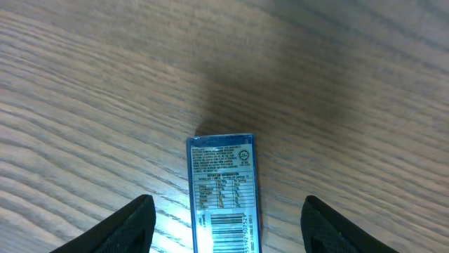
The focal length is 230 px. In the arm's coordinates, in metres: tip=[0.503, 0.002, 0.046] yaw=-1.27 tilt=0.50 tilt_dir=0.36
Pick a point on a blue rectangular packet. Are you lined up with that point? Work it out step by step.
Blue rectangular packet: pixel (220, 154)
Going straight down, the gripper lands at: (226, 190)
Error right in the image ≈ -0.003 m
Error up in the image ≈ 0.020 m
Image right, in the arm's axes = (cos(yaw), sin(yaw)) = (cos(-1.27), sin(-1.27)) = (0.296, -0.955)
Image up, in the arm's axes = (-sin(yaw), cos(yaw)) = (0.955, 0.296)
Move = error right × image right + error up × image up = -0.003 × (0.296, -0.955) + 0.020 × (0.955, 0.296) = (0.018, 0.009) m
Goal = tip + move = (0.503, 0.002) + (0.018, 0.009) = (0.521, 0.011) m
Length of the move = √(0.018² + 0.009²) = 0.02012 m
Lined up (within 0.02 m)? 0.02012 ≥ 0.02, so no
